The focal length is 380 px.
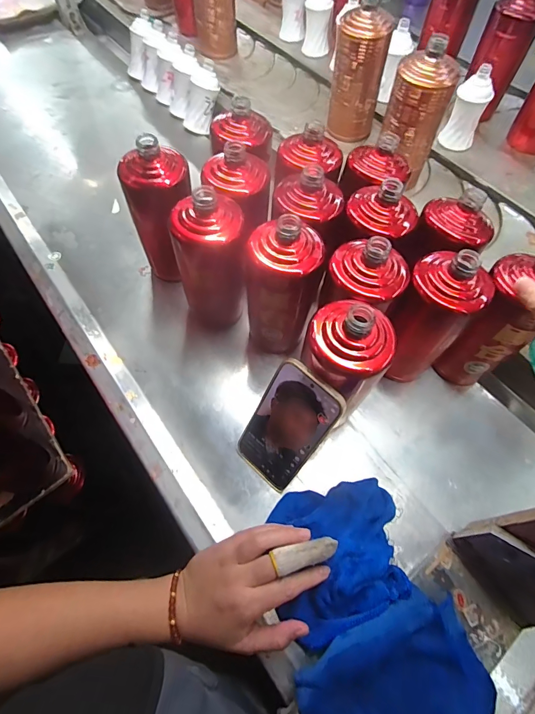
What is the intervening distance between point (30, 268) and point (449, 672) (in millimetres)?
711

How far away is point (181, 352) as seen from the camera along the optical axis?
52.2 centimetres

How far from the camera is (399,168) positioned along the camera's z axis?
477mm

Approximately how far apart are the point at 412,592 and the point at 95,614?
0.30m

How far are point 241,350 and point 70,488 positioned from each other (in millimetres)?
375

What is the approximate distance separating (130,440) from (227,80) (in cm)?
78.4

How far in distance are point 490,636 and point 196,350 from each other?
1.480 ft

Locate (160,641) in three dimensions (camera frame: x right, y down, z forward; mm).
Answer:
(-100, 266, 352)

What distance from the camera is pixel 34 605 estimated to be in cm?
34.5

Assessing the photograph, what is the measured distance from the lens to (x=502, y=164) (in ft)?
2.18

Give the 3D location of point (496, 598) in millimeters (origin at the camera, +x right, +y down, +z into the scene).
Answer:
(232, 245, 381)

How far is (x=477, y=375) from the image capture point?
0.50 metres

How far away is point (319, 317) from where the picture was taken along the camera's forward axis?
358 millimetres

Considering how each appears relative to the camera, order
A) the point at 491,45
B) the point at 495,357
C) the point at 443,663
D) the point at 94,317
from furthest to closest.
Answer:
the point at 491,45, the point at 94,317, the point at 495,357, the point at 443,663

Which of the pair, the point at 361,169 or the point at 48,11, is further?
the point at 48,11

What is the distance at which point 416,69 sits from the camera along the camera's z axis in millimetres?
519

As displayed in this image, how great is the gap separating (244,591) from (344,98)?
29.44 inches

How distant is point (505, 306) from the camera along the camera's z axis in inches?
15.50

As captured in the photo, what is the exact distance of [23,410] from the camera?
2.080 ft

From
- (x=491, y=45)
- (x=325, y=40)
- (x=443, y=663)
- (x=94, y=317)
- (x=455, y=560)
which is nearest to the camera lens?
(x=443, y=663)

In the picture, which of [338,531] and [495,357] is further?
[495,357]

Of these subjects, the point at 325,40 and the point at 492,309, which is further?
the point at 325,40

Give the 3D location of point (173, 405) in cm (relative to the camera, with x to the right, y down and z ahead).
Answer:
(-12.2, 6.2, 48.7)
